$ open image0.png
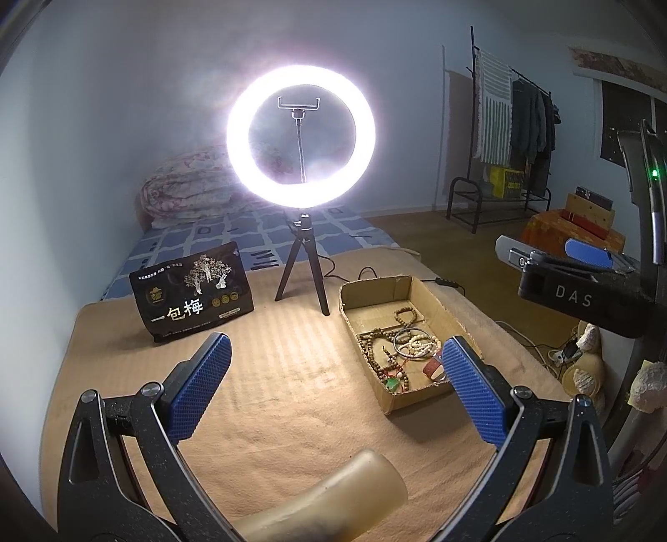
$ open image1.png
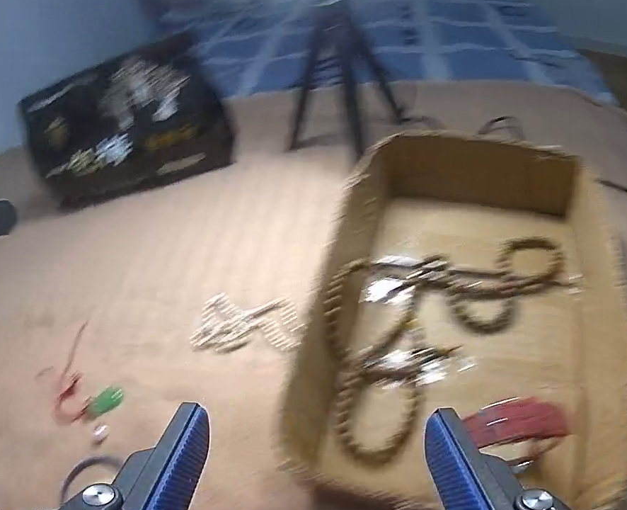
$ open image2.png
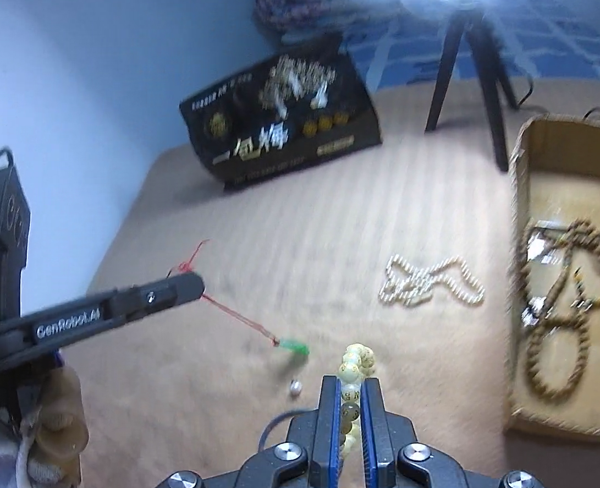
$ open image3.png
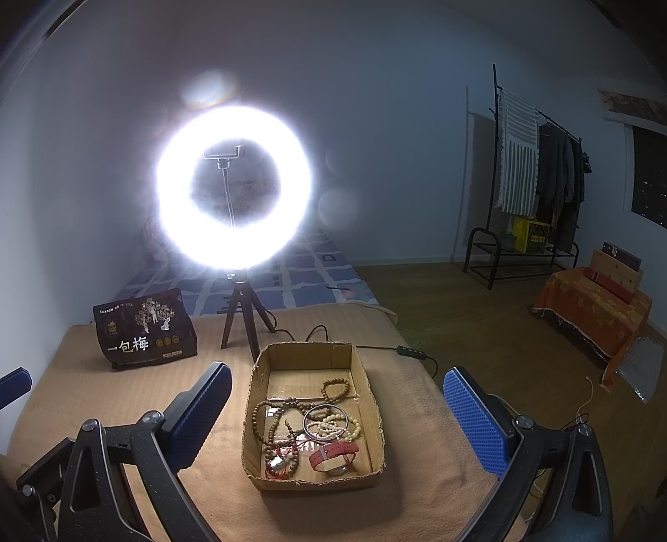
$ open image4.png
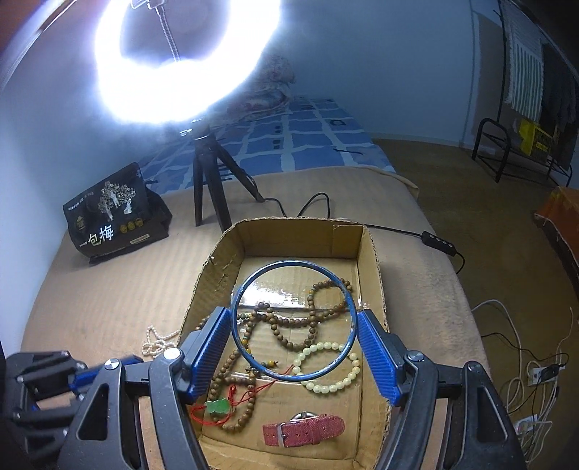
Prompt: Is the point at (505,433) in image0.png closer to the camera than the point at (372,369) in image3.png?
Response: yep

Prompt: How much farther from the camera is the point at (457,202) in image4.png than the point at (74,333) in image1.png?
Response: 51.3 centimetres

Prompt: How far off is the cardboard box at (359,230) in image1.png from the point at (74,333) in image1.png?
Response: 25.8 centimetres

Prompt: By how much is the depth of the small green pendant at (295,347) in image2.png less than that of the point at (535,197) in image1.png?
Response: 4.9 centimetres

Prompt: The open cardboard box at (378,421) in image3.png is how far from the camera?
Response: 31.1 centimetres

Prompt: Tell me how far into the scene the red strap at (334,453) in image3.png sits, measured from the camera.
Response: 26.0 centimetres

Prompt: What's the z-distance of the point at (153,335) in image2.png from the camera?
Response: 37.2 centimetres

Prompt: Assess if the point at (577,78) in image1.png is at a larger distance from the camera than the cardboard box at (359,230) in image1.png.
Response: yep

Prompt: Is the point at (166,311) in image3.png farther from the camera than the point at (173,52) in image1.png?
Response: yep

